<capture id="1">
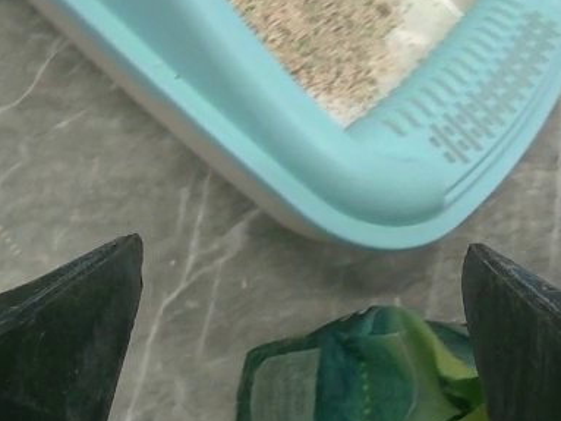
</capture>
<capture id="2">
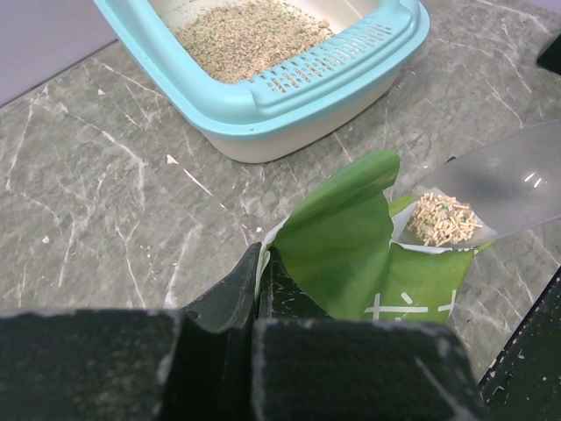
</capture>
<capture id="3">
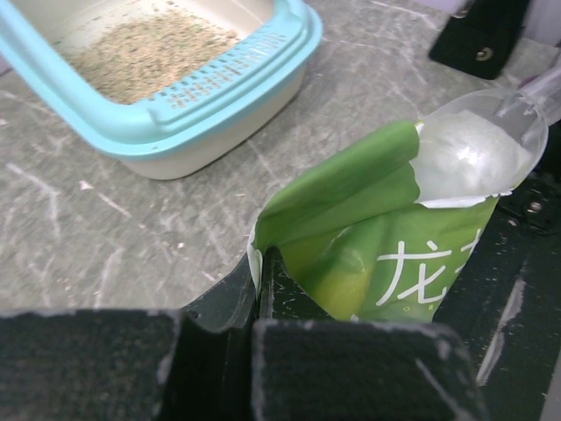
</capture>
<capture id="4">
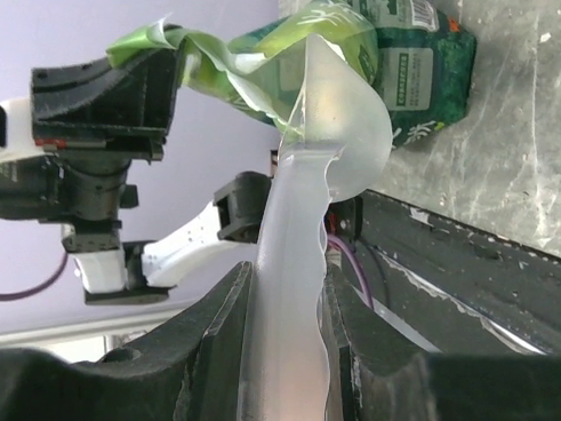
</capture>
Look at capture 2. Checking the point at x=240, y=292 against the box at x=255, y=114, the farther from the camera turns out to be the box at x=255, y=114.
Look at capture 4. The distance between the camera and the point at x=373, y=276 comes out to 0.504 metres.
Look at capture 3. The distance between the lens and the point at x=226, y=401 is 0.061 metres.
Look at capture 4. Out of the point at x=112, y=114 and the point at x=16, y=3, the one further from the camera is the point at x=16, y=3.
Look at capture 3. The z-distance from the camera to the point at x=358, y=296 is 0.159 metres.
